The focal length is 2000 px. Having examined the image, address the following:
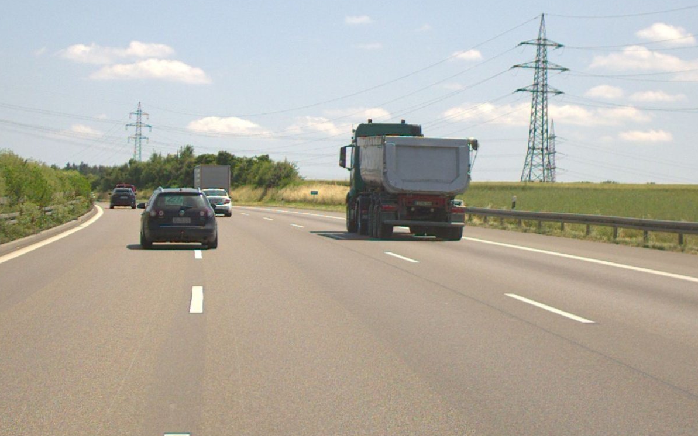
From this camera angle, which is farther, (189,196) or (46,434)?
(189,196)

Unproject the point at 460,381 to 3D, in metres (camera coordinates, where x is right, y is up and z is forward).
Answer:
(0.89, -1.30, 16.11)

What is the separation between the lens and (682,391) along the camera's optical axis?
15770mm

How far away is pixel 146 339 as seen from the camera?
20.2 m

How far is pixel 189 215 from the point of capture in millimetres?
45396

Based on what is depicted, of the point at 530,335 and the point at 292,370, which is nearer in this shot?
the point at 292,370

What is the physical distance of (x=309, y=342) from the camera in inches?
781

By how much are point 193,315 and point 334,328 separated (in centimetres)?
278

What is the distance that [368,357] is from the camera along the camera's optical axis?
1818cm

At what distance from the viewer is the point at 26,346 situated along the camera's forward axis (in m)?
19.1

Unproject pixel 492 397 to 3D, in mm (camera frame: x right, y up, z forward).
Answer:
(1070, -1329, 14981)

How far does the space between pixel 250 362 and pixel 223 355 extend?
785 mm

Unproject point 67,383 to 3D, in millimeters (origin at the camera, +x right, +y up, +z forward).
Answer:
(-2215, -1298, 15731)

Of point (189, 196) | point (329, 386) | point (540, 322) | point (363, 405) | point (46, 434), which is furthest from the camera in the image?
point (189, 196)

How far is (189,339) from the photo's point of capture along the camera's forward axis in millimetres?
20268

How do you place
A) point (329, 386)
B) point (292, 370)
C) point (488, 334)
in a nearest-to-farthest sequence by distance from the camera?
point (329, 386)
point (292, 370)
point (488, 334)

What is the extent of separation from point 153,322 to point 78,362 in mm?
5128

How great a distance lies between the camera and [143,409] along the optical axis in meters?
13.9

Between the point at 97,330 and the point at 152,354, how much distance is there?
307cm

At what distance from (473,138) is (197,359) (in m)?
39.9

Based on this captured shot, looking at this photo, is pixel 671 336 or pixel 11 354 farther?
pixel 671 336

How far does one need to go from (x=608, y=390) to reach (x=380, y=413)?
2556mm

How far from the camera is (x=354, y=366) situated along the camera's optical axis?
1748 centimetres
